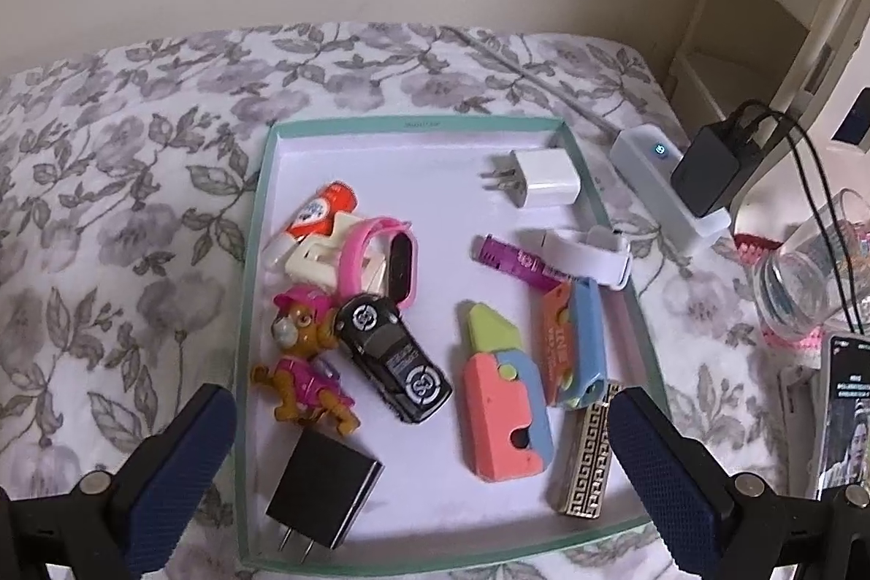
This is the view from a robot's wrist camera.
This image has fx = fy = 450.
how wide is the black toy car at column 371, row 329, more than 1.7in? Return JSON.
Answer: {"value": false}
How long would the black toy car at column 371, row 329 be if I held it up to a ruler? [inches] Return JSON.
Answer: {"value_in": 2.8}
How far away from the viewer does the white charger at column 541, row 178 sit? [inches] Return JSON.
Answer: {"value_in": 11.8}
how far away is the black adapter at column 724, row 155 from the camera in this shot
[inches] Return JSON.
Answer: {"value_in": 9.7}
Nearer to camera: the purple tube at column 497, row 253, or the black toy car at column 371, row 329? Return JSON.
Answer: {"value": "black toy car"}
